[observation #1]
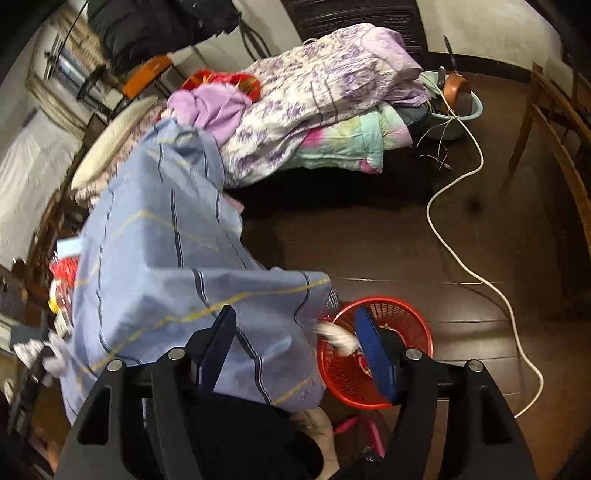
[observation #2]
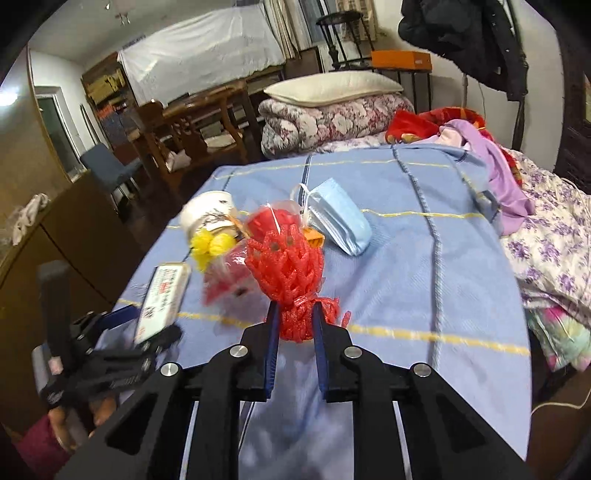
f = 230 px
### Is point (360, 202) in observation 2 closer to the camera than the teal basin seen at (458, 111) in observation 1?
Yep.

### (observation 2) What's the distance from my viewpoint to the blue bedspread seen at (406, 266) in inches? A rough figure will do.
8 inches.

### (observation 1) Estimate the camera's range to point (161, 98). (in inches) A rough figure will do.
49 inches.

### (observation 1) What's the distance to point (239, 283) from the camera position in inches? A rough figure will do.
10 inches.

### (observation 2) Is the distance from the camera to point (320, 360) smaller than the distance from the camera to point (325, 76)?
Yep.

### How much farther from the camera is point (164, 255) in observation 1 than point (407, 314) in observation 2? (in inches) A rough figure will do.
2 inches.

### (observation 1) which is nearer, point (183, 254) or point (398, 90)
Point (183, 254).

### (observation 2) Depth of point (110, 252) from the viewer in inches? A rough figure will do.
32 inches.

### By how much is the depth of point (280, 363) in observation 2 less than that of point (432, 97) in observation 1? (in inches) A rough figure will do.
15 inches.

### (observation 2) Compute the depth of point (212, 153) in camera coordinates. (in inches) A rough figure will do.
37 inches.

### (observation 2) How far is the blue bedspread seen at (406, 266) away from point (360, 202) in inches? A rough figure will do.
5 inches.

